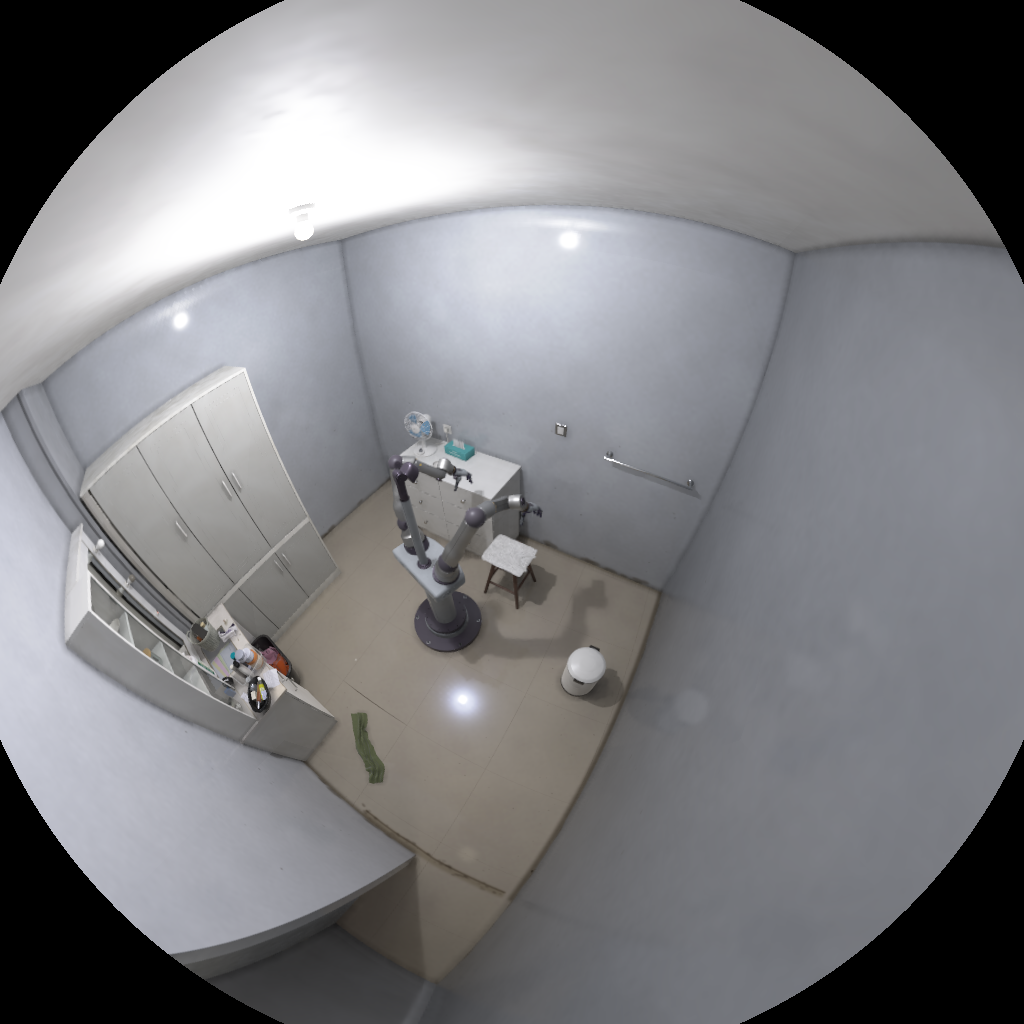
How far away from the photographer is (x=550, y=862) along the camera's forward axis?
110.1 cm

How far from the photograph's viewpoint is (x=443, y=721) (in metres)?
1.986

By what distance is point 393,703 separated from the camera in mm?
2054

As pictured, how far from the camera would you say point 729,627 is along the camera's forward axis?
922 mm

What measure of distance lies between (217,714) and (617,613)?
2.819m

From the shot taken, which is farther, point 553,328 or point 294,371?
point 294,371

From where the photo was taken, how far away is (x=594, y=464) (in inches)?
90.12

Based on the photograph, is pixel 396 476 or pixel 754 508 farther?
pixel 396 476

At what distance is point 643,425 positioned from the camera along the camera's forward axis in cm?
191.2

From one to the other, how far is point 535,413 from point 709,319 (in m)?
1.304

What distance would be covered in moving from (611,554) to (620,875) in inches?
94.48

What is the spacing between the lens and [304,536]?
7.713 feet

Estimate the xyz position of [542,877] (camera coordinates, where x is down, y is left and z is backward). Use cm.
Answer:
(190.8, -15.9, -100.9)

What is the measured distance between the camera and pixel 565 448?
2.331m

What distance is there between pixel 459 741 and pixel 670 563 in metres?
2.058

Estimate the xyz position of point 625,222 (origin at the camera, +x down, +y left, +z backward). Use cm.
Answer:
(-145.2, -56.9, -118.6)

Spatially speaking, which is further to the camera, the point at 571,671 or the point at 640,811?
the point at 571,671

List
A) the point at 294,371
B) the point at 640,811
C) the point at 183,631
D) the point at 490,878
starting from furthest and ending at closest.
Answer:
the point at 294,371, the point at 183,631, the point at 490,878, the point at 640,811

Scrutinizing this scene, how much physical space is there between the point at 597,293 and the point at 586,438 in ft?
3.145

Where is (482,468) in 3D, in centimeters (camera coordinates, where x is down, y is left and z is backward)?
(-34.1, 23.1, -262.5)

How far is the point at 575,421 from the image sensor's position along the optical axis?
2149mm

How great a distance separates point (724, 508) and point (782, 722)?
55.41 inches

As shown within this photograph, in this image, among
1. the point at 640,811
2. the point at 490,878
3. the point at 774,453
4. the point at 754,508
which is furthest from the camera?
the point at 490,878
